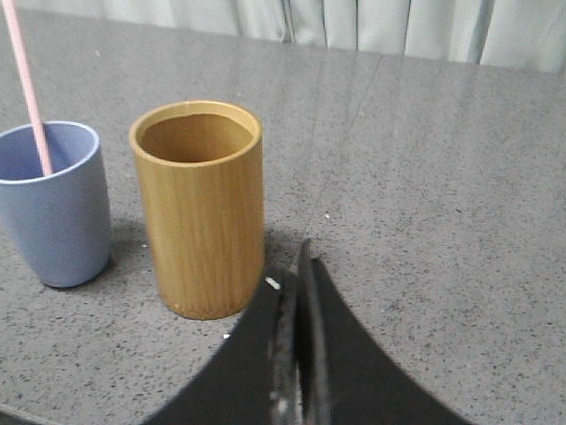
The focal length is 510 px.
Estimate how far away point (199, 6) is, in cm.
84.3
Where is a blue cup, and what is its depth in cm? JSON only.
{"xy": [43, 206], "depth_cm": 32.8}
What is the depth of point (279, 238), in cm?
43.1
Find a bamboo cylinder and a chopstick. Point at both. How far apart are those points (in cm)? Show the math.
Bamboo cylinder: at (200, 211), depth ≈ 30.7 cm
Chopstick: at (23, 72), depth ≈ 36.5 cm
Gap in the image plane ≈ 16.3 cm
Depth gap = 36.5 − 30.7 = 5.8 cm
Distance = √(gap in the image plane² + depth gap²) = √(16.3² + 5.8²) = 17.3 cm
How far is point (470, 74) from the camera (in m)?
0.715
